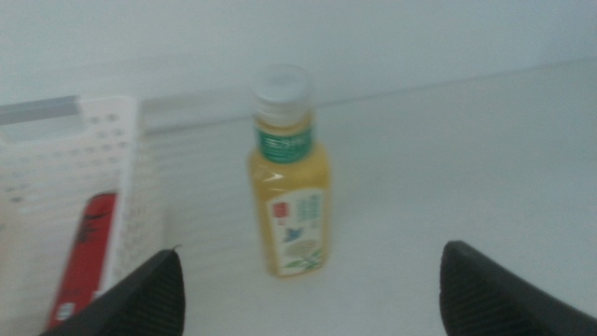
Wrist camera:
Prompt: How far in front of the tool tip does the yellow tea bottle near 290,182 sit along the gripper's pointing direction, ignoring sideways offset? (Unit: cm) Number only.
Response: 17.6

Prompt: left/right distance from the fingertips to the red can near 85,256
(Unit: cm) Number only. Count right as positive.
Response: -18.4

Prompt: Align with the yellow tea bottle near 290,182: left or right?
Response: left

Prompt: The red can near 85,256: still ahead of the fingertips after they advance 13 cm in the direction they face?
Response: Yes

